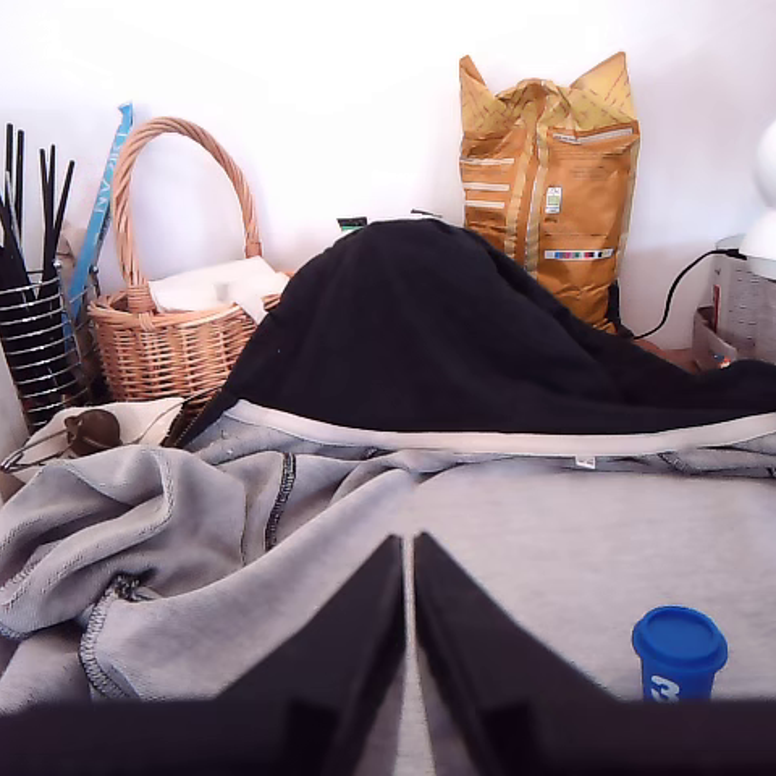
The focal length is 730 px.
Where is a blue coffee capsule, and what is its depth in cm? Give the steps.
Location: (679, 652)
Edge pixels: (638, 656), (728, 647)
Apparent span = √((728 - 638)² + (656 - 647)²) = 90 px
Real span ≈ 3.6 cm
Depth = focal length × real span / apparent span = 730 × 3.6 / 90 = 29.2 cm
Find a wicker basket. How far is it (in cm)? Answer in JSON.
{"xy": [170, 332], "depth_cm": 62.2}
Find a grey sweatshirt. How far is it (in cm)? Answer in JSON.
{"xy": [341, 535], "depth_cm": 46.2}
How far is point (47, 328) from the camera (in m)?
0.605
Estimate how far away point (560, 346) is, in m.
0.541
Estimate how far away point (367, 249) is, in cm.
57.1
